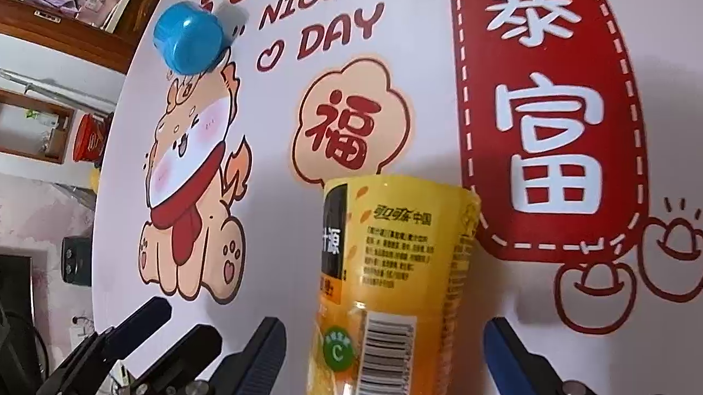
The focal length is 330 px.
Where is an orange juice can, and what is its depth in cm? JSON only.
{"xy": [397, 235], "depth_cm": 10.2}
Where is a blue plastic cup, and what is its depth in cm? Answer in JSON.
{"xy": [188, 34], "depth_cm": 22.3}
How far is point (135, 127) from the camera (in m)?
0.361
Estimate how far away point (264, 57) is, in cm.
23.2
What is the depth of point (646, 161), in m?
0.113
